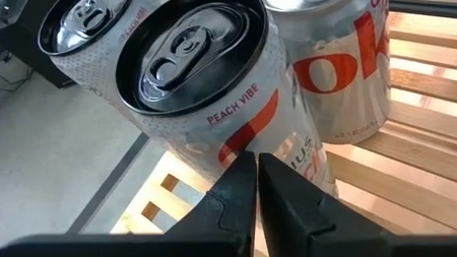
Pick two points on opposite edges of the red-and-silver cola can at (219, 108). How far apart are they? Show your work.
Real span ≈ 5.3 cm
Edges: (150, 135), (294, 80)
Apparent span = sqrt((294 - 150)^2 + (135 - 80)^2) = 154 px
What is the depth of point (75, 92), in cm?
219.4
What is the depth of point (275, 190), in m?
0.078
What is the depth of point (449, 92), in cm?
21.6
